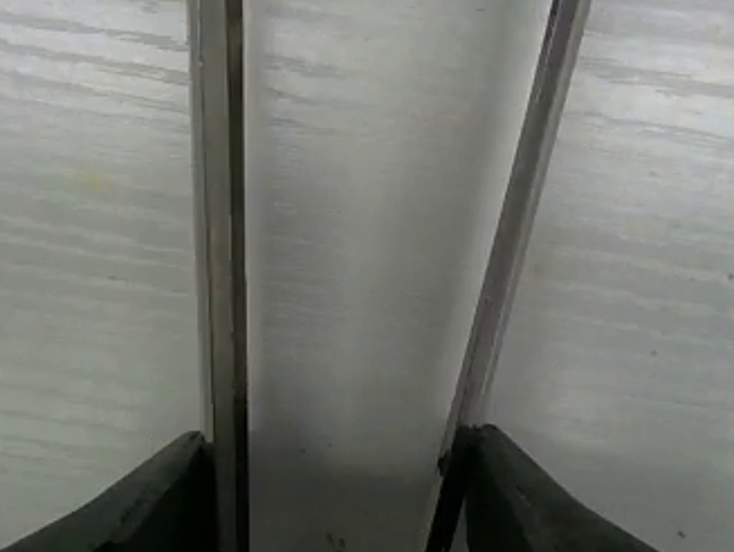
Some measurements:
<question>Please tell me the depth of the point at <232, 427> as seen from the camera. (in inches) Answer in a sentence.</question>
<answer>From where the picture was taken, the point at <232, 427> is about 5.9 inches away.</answer>
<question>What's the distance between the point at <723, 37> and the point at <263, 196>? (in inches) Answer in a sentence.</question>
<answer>The point at <723, 37> and the point at <263, 196> are 3.0 inches apart.</answer>
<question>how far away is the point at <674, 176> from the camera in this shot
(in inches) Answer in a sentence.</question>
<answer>Measured from the camera, the point at <674, 176> is 5.6 inches away.</answer>
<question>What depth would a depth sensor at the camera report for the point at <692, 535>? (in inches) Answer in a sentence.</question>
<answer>In this image, the depth of the point at <692, 535> is roughly 5.9 inches.</answer>
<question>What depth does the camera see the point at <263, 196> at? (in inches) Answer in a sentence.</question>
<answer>The distance between the camera and the point at <263, 196> comes out to 5.7 inches.</answer>
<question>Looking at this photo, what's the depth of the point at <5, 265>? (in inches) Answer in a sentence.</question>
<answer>As far as I can tell, the point at <5, 265> is 5.8 inches from the camera.</answer>
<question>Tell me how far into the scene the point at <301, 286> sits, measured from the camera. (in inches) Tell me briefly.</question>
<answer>The depth of the point at <301, 286> is 5.8 inches.</answer>
